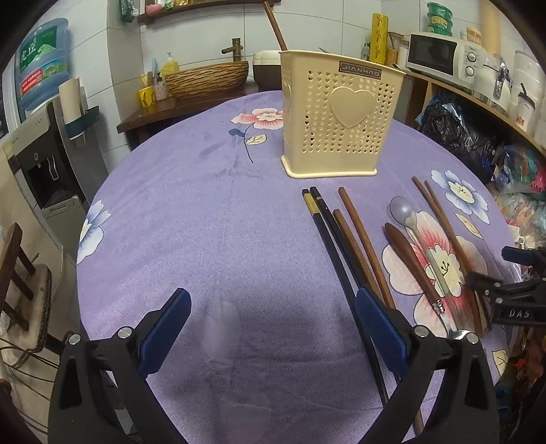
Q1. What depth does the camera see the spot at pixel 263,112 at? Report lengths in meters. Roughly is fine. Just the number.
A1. 0.45

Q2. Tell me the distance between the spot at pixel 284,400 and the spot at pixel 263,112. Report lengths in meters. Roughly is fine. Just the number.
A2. 0.53

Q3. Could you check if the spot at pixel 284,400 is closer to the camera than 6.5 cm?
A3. no

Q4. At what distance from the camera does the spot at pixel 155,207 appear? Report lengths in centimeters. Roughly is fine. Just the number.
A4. 22

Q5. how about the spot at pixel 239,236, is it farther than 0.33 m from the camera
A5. no

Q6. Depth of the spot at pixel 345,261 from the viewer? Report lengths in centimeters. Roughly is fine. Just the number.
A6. 17

